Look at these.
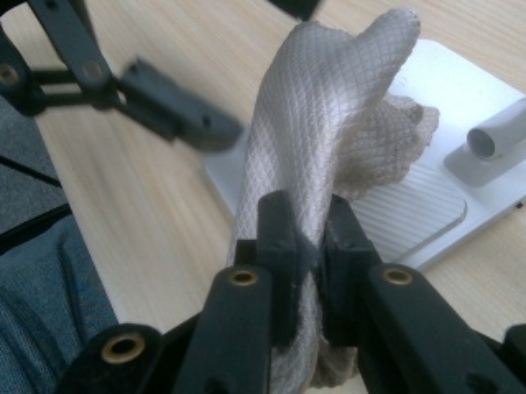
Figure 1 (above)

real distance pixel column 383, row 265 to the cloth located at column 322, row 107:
4.3 cm
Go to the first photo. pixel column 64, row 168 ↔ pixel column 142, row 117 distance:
15.2 cm
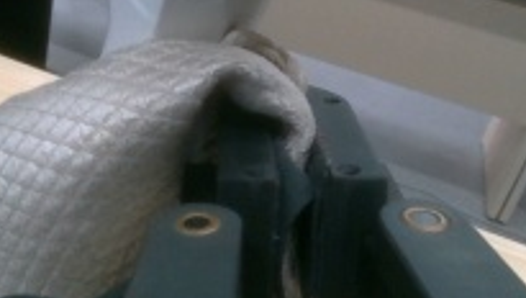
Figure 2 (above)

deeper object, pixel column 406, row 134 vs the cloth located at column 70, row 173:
Pixel column 406, row 134
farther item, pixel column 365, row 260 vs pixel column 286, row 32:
Pixel column 286, row 32
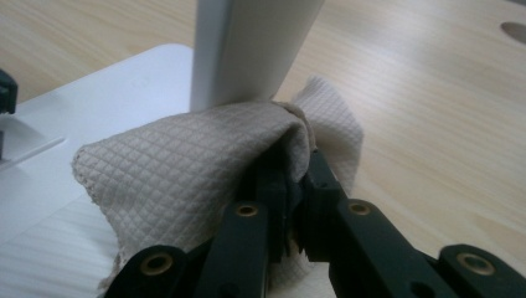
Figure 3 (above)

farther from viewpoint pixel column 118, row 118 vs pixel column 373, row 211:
Pixel column 118, row 118
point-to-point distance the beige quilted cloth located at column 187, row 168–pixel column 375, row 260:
5.1 cm
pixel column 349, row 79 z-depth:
20.0 cm
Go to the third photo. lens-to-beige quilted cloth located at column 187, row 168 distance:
7.5 cm
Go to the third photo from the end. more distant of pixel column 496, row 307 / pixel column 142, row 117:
Pixel column 496, row 307
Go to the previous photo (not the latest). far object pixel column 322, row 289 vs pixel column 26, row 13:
Pixel column 26, row 13
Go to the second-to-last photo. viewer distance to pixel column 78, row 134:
8.3 cm
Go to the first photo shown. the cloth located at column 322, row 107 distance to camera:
9.2 cm
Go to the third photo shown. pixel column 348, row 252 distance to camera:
6.2 cm
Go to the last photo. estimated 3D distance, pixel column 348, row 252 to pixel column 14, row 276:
10.6 cm
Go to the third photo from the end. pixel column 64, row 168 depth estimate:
23.6 cm
